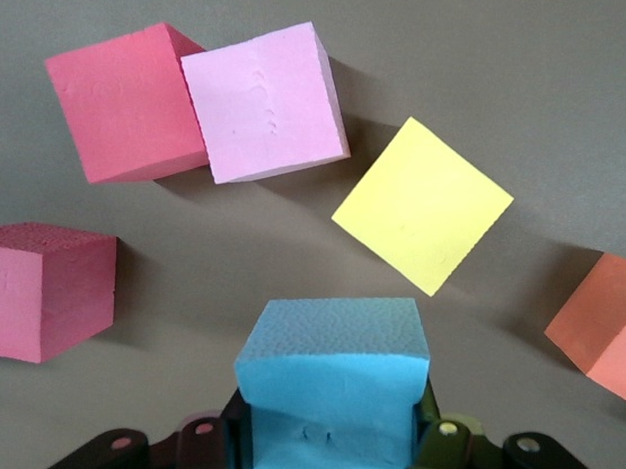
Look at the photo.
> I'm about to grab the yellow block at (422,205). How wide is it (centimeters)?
About 6.0 cm across.
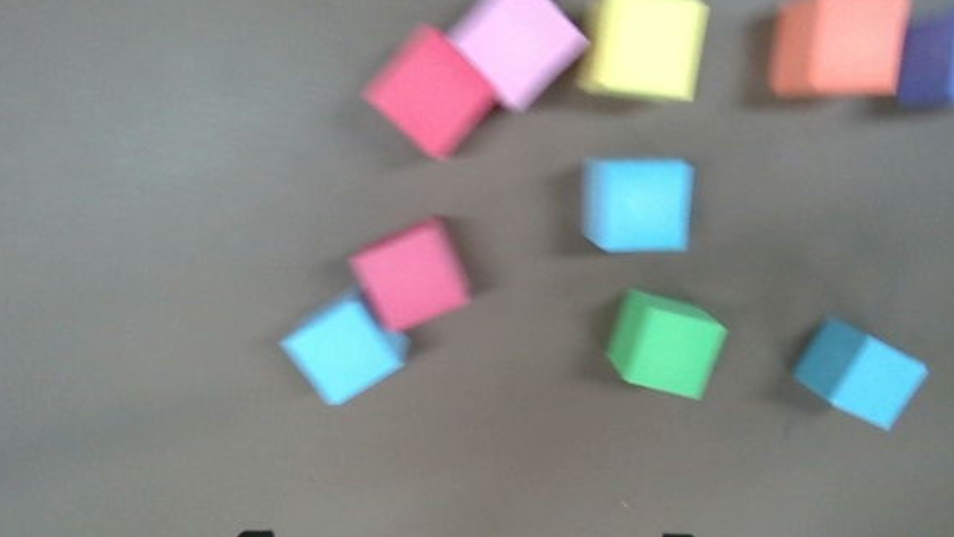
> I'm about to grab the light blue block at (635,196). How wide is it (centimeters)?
About 7.9 cm across.
